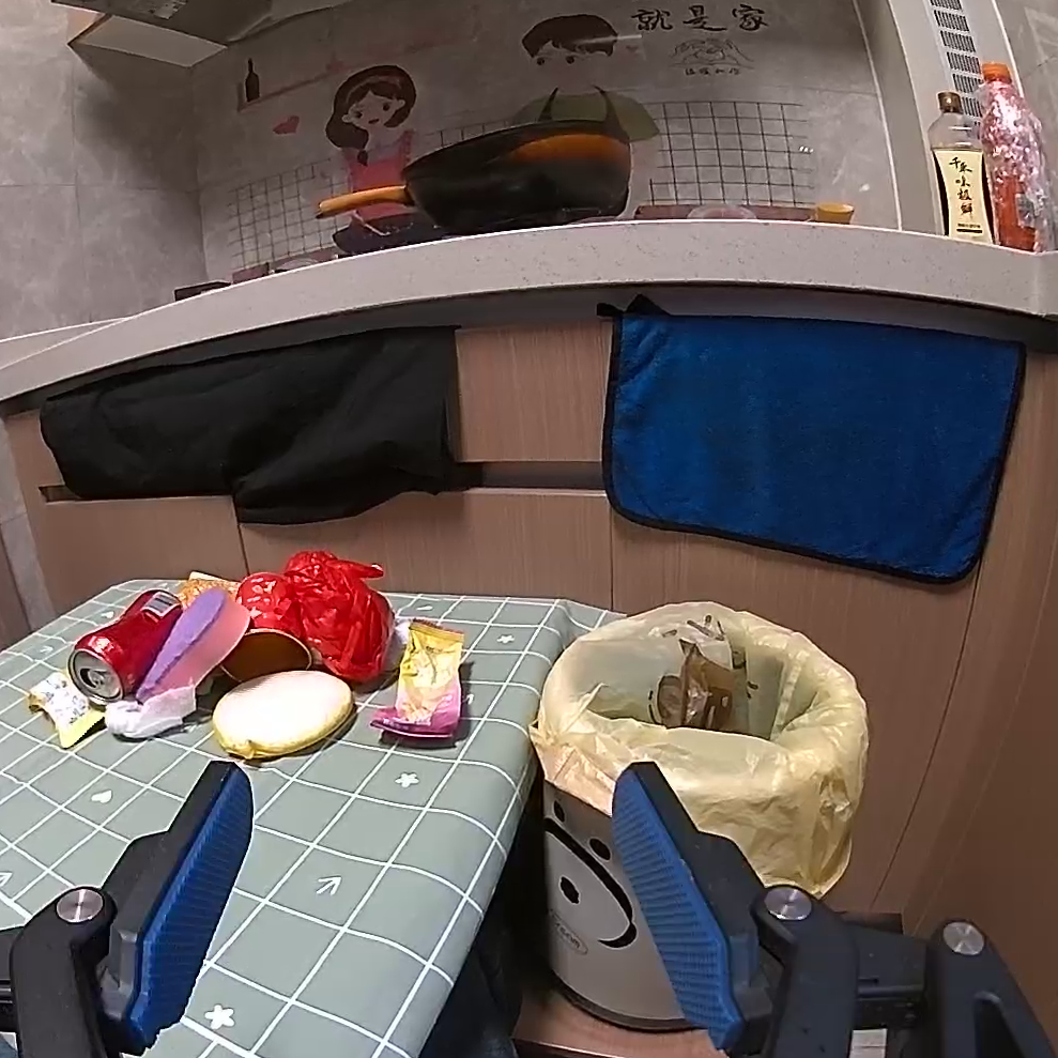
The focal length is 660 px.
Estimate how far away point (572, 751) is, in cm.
37.9
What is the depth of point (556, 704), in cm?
42.4
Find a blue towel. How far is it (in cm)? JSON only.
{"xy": [817, 437], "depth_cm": 46.6}
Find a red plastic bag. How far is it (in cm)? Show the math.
Location: (348, 621)
Endpoints: (328, 552), (352, 681)
Size in the image = √((352 - 328)² + (681 - 552)²) = 131 px
Actual size ≈ 10.3 cm
Depth = focal length · actual size / size in the image = 660 · 10.3 / 131 = 51.9 cm
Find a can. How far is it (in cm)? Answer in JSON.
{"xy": [110, 659], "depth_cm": 45.5}
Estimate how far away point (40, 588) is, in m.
1.00
